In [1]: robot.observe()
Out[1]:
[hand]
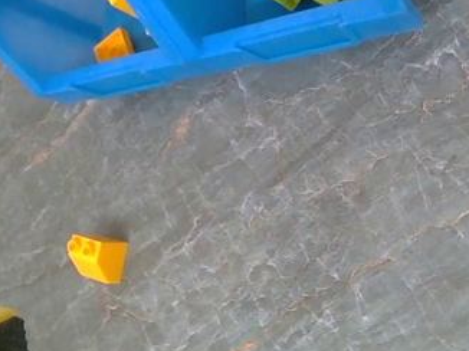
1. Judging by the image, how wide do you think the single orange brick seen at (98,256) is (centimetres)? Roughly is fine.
4 cm
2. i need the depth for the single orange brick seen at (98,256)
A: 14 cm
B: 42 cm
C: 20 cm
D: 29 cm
B: 42 cm
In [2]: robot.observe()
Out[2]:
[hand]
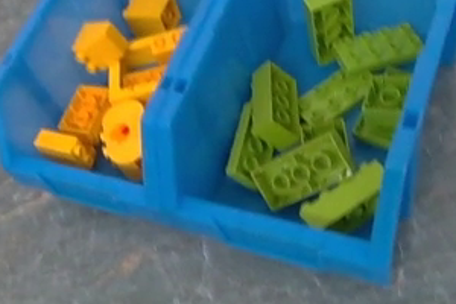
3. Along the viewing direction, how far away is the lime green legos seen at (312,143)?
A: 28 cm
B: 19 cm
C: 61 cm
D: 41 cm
D: 41 cm
